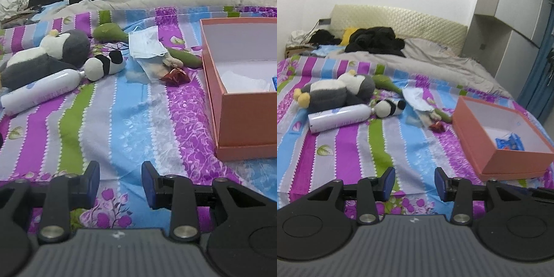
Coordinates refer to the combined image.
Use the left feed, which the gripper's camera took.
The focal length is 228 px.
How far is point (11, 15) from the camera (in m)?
1.722
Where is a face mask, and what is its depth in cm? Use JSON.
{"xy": [146, 45], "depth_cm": 61.3}
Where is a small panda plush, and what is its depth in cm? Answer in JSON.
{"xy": [105, 66], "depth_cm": 56.3}
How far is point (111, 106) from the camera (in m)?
0.463
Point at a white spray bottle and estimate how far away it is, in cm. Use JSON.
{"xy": [41, 94], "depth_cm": 54.9}
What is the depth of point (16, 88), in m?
0.566
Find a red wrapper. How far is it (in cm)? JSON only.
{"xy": [173, 75], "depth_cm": 49.2}
